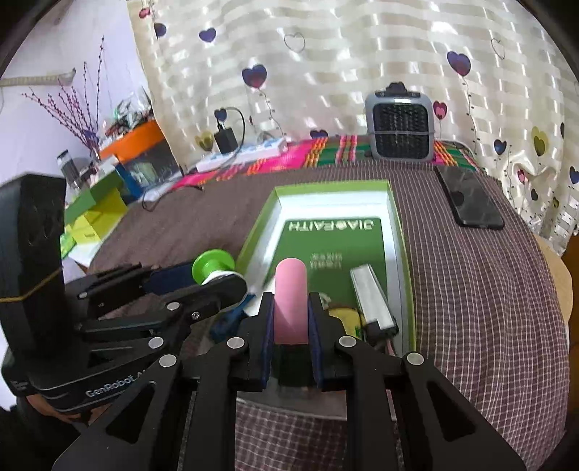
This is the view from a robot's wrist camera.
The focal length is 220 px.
> A rope from the camera is just long enough to reach the green printed card seen at (x=333, y=242). Would it reach the pink cylinder seen at (x=290, y=290) too?
Yes.
> Reading this photo right to left, which comes first, the pink cylinder seen at (x=290, y=290) or the grey fan seen at (x=398, y=126)?
The grey fan.
> Towing the grey fan seen at (x=398, y=126) and the pink cylinder seen at (x=290, y=290) away from the lens together, is the pink cylinder seen at (x=290, y=290) the trailing one?
Yes.
> Taking horizontal pixel position as a number rising toward the right, does the black phone seen at (x=468, y=202) score lower than the green printed card seen at (x=333, y=242)?
No.
> After trading the spots of the black phone seen at (x=468, y=202) and the silver bar seen at (x=370, y=294), which way would the black phone seen at (x=468, y=202) have moved in the picture, left or right?
Left.
> Which way should the grey fan seen at (x=398, y=126) slide to get closer to the centre of the photo, right or left?
Left.
